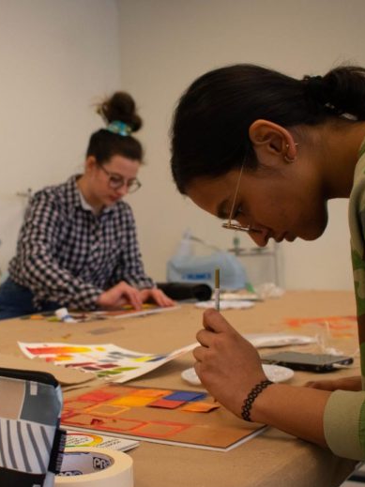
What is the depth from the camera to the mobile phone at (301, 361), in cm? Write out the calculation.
Opposite edges: (261, 359), (352, 365)
True size parallel to the image plane ≈ 17.4 cm
Size in pixels = √((352 - 261)² + (365 - 359)²) = 91 px
Focal length ≈ 650 px
Distance from the camera = focal length · true size / size in pixels = 650 · 17.4 / 91 = 124.3 cm
